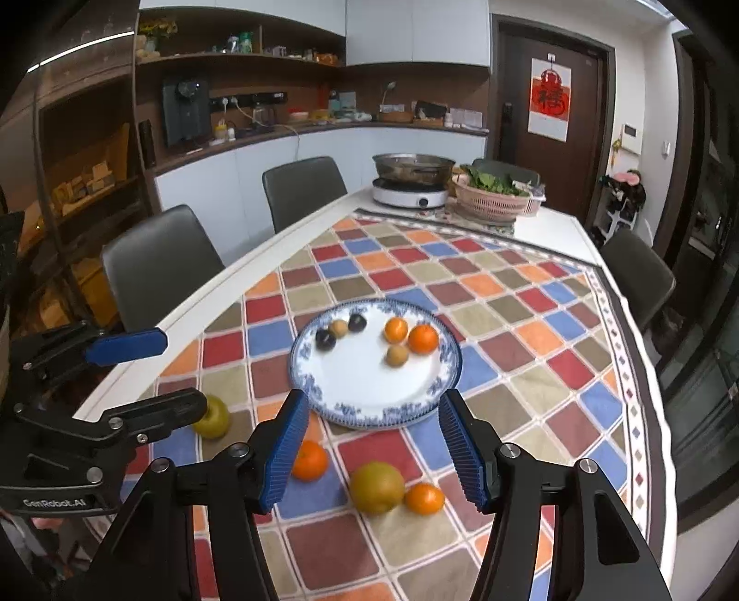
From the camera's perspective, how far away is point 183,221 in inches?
28.64

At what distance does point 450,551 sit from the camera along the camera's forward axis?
0.182 meters

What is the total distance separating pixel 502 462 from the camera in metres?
0.073

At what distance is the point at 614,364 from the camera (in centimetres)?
33.6

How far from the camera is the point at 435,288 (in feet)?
1.600

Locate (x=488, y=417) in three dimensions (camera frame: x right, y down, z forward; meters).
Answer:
(0.130, 0.113, 0.292)

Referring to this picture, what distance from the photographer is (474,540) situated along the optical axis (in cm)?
18.8

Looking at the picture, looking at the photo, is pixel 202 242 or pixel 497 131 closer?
pixel 202 242

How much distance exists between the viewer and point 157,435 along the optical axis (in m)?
0.087

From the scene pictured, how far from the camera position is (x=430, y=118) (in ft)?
5.392

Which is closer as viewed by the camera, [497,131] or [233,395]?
[233,395]

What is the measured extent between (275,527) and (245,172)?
1.250 metres

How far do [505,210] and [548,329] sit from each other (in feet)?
1.379

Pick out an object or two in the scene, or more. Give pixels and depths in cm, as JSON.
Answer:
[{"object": "large yellow-brown round fruit", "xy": [377, 487], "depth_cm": 19.9}, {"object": "small orange tangerine", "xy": [424, 498], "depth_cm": 20.6}, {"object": "yellow-green apple-like fruit", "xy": [214, 416], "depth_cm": 25.1}]

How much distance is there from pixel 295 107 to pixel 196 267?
1572 millimetres

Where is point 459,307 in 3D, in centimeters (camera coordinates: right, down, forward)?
(13.8, -1.8, 44.6)

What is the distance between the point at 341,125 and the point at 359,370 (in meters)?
1.770

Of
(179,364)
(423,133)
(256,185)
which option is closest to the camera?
(179,364)
